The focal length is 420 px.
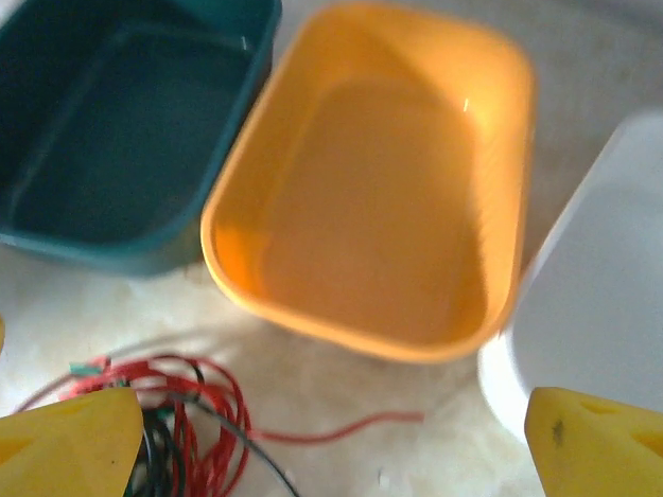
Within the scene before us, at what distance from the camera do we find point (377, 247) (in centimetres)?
28.4

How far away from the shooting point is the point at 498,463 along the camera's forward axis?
0.23 meters

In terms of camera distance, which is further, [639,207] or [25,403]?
[639,207]

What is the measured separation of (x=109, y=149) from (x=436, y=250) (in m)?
0.24

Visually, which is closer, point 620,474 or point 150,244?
point 620,474

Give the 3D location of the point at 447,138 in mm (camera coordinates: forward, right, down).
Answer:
(330, 92, -87)

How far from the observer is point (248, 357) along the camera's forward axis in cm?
24.9

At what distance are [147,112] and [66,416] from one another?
29.4 cm

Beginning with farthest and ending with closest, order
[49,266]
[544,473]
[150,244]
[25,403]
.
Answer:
[49,266]
[25,403]
[150,244]
[544,473]

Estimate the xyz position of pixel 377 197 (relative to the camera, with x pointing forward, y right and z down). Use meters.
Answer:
(0.301, 0.033, -0.037)

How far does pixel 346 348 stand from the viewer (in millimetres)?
256

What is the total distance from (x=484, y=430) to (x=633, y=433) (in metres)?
0.19

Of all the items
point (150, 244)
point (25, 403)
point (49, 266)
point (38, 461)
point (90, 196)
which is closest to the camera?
point (38, 461)

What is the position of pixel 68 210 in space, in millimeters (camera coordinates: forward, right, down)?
(277, -176, -26)

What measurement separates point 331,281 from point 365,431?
0.09 meters

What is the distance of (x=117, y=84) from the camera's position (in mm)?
327

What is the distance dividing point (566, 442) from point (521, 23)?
44.2 centimetres

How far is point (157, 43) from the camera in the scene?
349mm

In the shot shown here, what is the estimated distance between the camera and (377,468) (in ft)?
0.75

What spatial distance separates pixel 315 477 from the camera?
224 mm

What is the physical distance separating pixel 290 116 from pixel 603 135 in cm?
26.6

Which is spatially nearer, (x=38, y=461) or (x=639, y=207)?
(x=38, y=461)

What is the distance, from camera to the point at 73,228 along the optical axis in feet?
0.89
